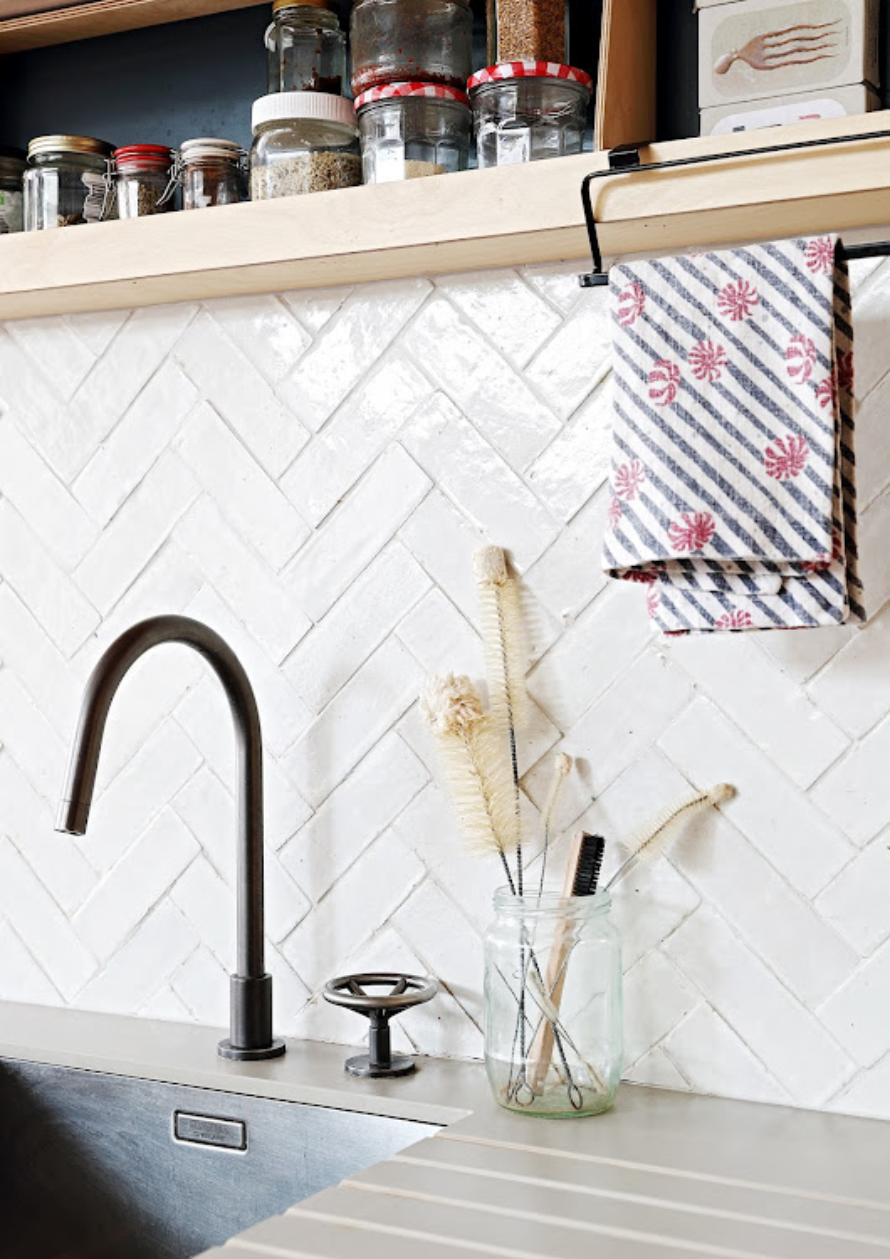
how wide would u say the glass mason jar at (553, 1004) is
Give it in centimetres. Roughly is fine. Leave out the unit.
11

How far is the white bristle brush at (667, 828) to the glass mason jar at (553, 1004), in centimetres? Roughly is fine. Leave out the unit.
17

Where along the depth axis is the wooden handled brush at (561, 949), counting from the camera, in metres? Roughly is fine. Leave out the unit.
1.82

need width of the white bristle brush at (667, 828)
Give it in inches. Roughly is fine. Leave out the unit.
1

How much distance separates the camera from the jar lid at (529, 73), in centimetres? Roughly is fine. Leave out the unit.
178

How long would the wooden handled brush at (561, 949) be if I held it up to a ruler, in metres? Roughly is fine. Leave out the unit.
0.21

